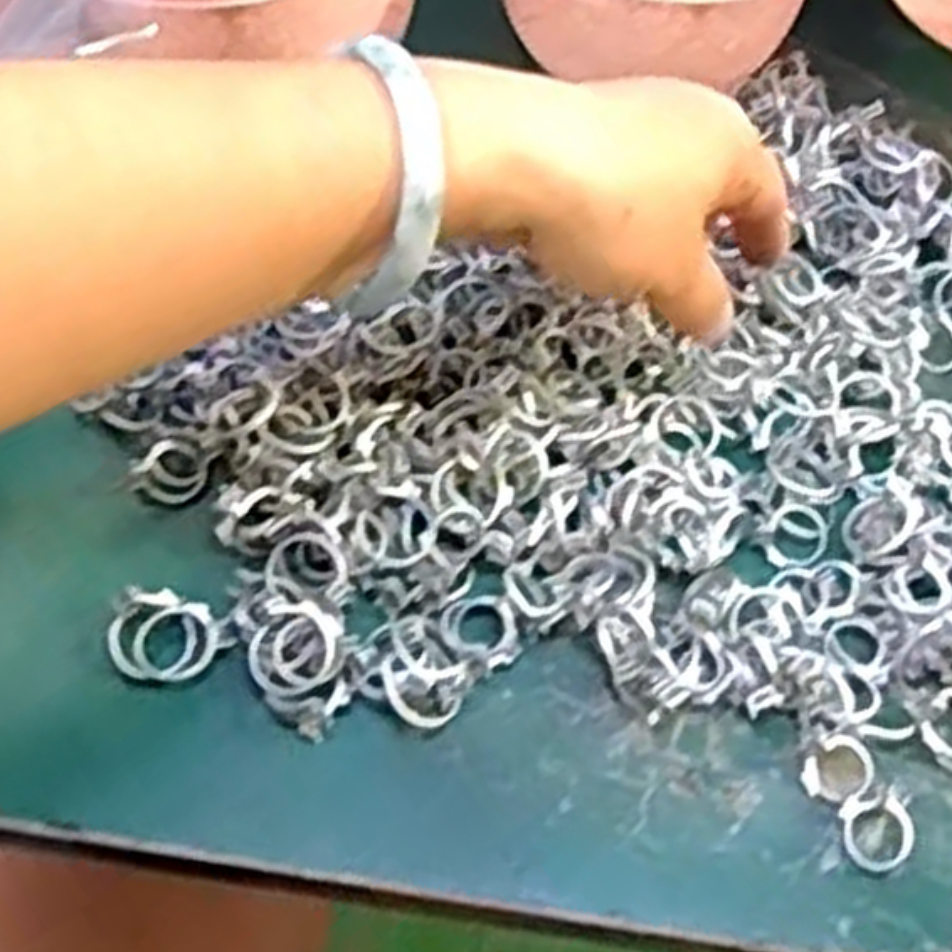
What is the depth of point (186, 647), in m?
0.371
